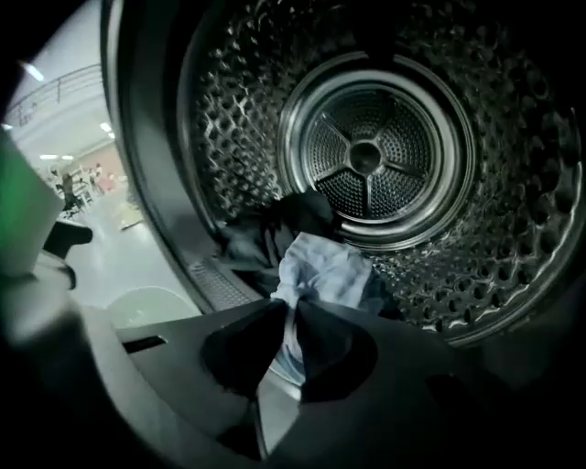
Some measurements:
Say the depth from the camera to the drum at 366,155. 13.4 inches.
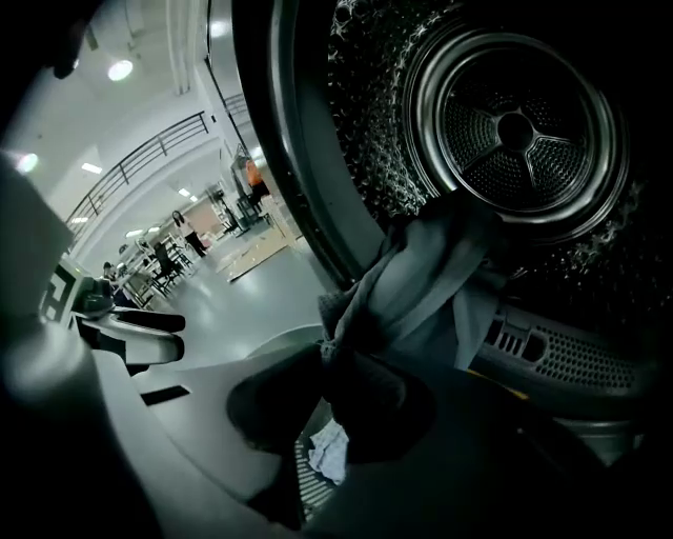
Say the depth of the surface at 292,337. 10.3 inches.
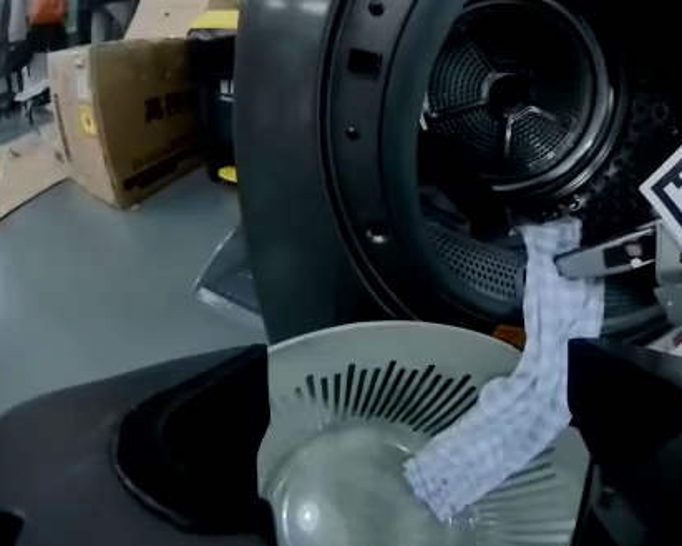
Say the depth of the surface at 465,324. 8.7 inches.
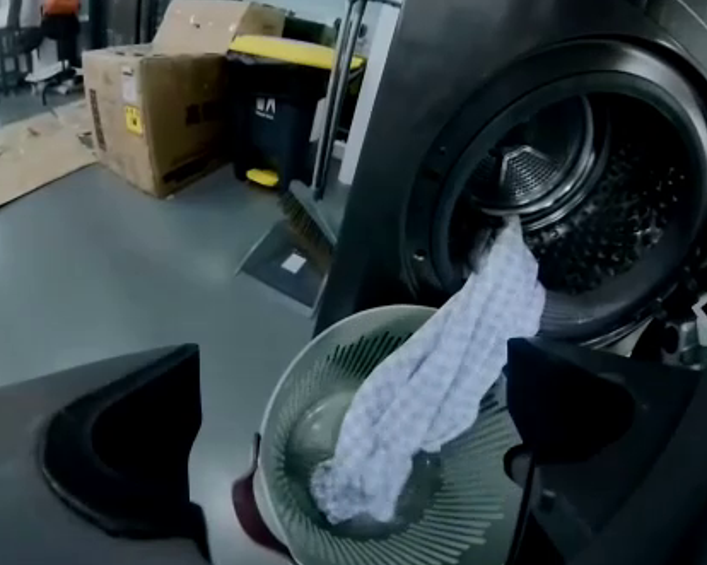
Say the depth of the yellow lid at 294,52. 20.6 inches.
